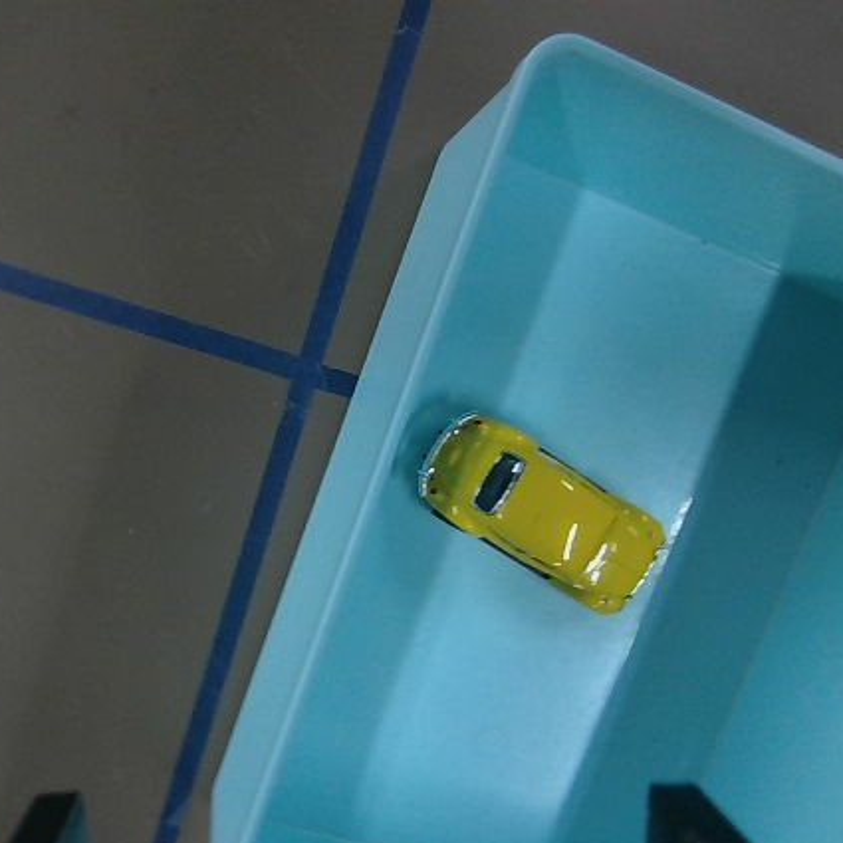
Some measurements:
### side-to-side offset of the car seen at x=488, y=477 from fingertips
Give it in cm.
Right: 6 cm

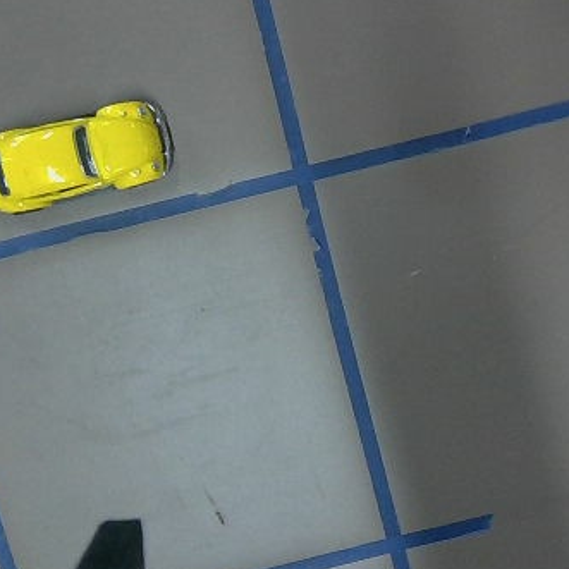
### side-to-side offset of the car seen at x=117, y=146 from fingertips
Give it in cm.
Left: 13 cm

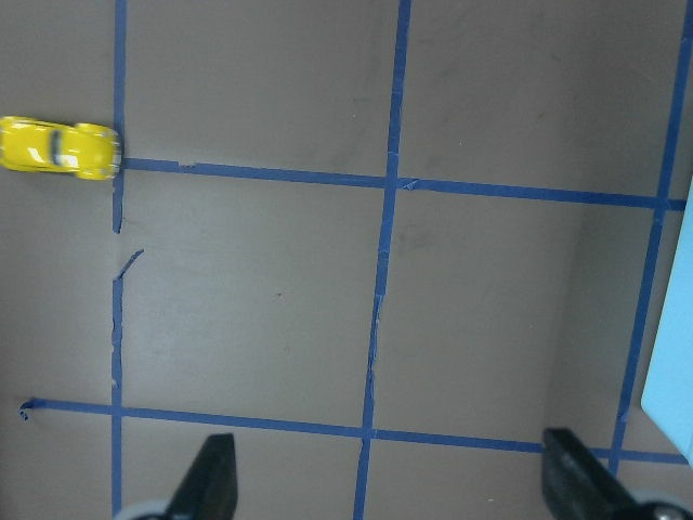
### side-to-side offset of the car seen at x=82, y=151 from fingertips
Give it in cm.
Left: 24 cm

